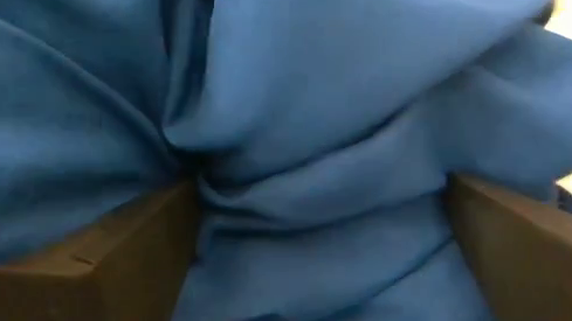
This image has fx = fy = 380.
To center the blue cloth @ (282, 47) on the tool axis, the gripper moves 12 millimetres left and 41 millimetres up.
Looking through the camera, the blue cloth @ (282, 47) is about 89 millimetres away.
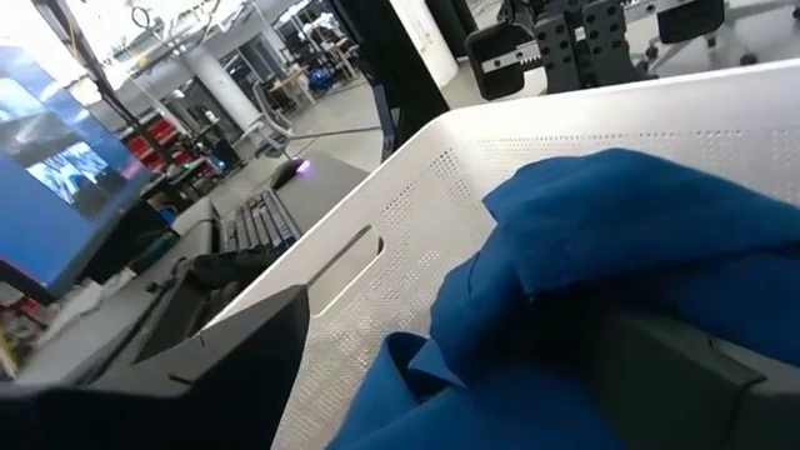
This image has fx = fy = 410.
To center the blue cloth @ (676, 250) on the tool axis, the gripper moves 47 millimetres right and 23 millimetres up.
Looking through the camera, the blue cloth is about 83 millimetres away.
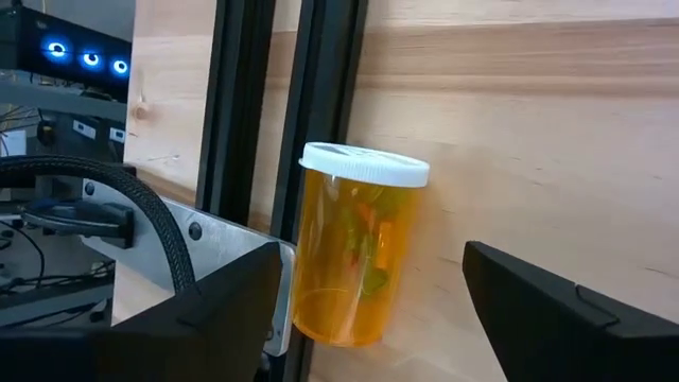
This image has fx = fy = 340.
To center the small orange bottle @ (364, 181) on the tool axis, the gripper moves 3 millimetres left and 22 millimetres up.
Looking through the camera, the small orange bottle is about 109 millimetres away.
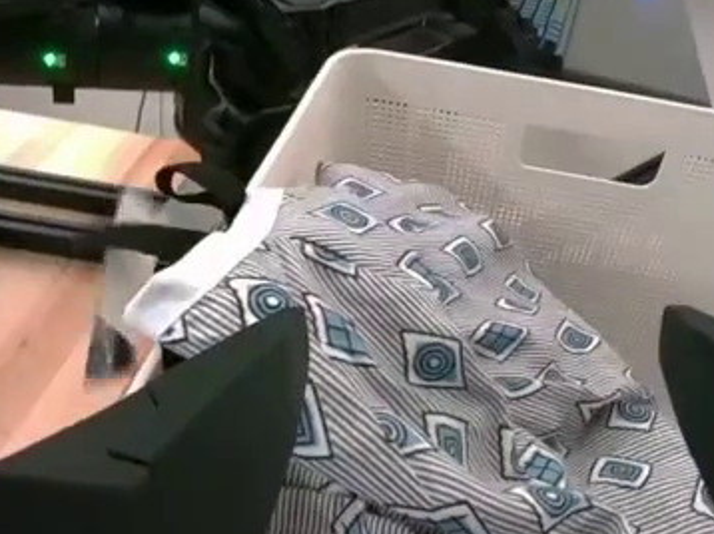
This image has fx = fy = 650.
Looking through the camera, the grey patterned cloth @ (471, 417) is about 175 millimetres away.
